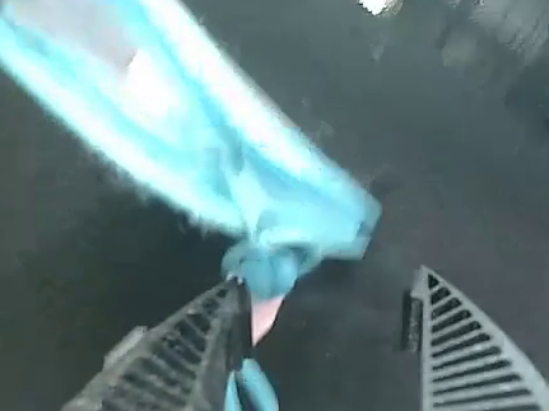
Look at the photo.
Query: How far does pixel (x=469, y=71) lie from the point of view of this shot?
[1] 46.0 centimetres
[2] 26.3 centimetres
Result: 1
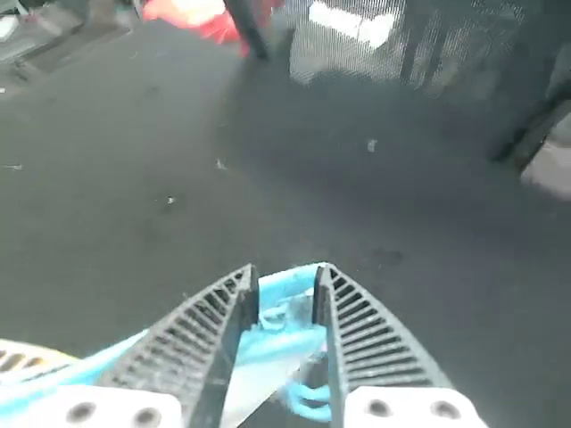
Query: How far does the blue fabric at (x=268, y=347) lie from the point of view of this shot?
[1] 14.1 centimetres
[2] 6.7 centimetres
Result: 1
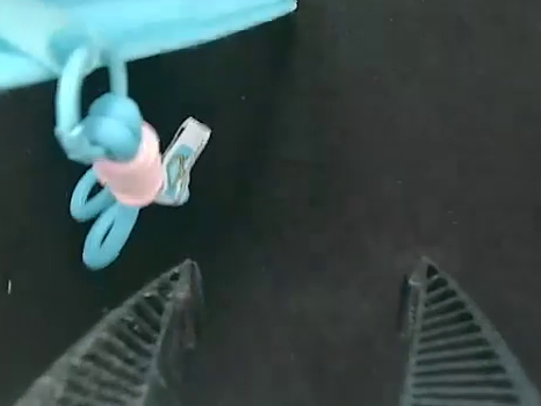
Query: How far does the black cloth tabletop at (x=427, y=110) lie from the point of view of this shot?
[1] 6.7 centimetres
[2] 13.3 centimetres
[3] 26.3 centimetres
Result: 3
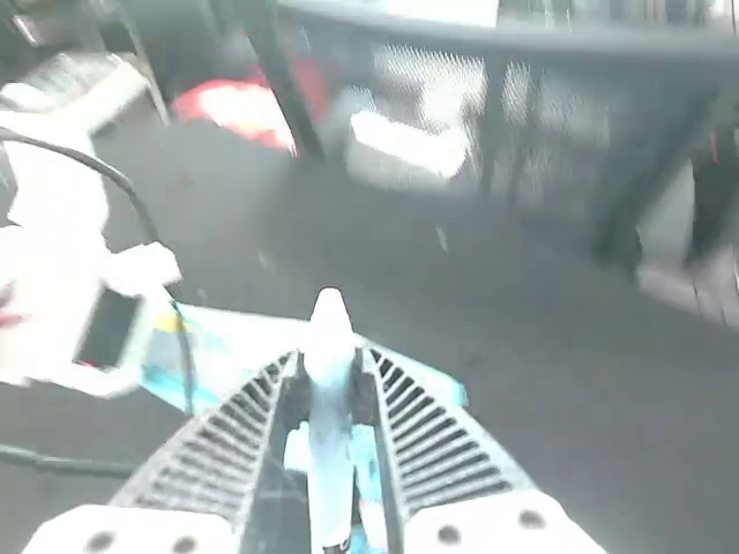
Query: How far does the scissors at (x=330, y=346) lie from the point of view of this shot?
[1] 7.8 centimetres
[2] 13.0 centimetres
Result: 2
